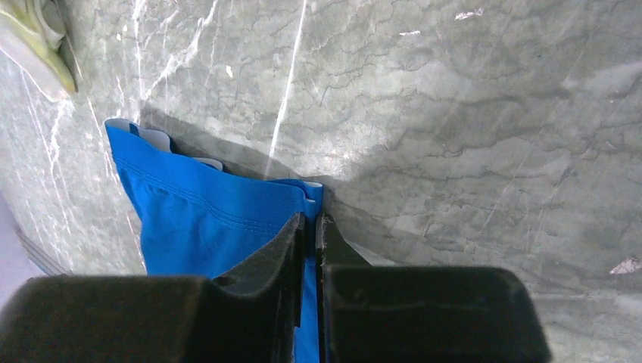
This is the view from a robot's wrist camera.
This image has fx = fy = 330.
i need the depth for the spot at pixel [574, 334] Approximately 10.8 centimeters.
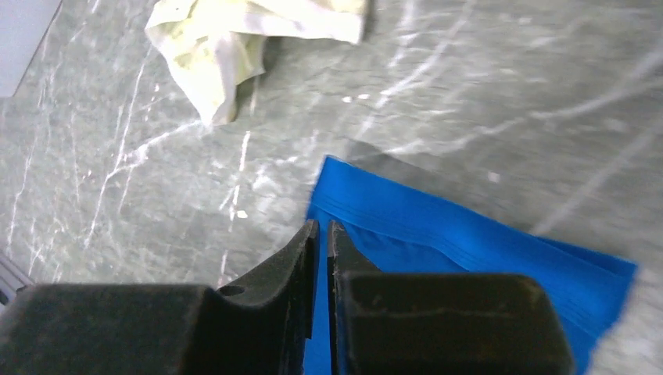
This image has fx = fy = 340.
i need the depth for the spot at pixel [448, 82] Approximately 17.7 centimeters.
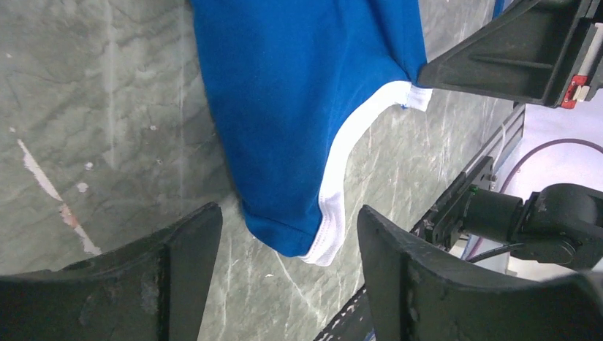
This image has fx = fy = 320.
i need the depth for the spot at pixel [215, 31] Approximately 13.6 centimeters.
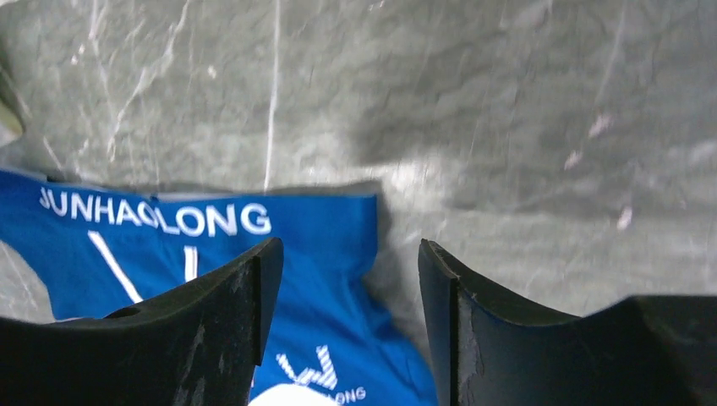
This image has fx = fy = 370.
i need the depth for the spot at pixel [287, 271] Approximately 20.6 centimeters.
